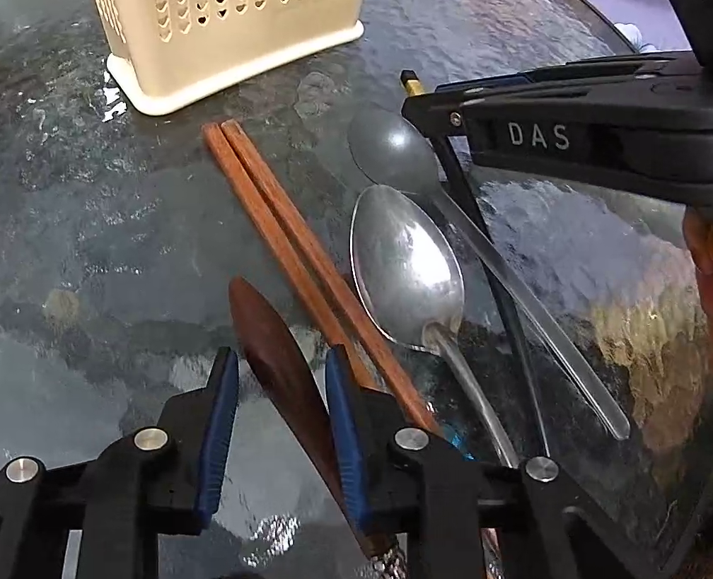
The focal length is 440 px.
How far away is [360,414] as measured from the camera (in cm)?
9.0

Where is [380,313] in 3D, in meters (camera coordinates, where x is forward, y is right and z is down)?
(0.137, 0.008, 0.008)

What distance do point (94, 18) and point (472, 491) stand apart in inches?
11.70

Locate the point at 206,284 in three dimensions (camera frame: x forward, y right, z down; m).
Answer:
(0.140, -0.050, -0.001)

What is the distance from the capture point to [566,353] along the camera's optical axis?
0.16 m

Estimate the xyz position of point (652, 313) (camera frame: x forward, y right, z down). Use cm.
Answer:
(17.6, 14.6, 1.5)

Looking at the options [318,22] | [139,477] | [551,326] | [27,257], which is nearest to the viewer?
[139,477]

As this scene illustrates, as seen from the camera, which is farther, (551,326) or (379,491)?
(551,326)

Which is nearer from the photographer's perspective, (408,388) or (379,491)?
(379,491)

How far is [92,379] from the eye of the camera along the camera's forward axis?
0.390 ft

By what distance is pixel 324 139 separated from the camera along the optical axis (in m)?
0.18

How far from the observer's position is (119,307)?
13.0 centimetres

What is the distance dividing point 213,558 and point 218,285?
90 mm

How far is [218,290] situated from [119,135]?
89 mm

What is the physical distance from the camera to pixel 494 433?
13.5 cm

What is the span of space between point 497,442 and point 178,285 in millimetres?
120

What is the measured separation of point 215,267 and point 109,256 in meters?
0.04

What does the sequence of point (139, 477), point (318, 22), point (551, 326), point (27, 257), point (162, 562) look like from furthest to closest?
point (318, 22)
point (551, 326)
point (27, 257)
point (162, 562)
point (139, 477)

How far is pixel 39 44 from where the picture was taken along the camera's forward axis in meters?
0.18

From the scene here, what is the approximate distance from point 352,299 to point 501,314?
0.190ft

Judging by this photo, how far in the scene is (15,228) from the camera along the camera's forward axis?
0.432ft

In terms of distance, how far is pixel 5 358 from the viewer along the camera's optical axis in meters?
0.11

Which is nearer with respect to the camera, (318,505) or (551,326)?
(318,505)
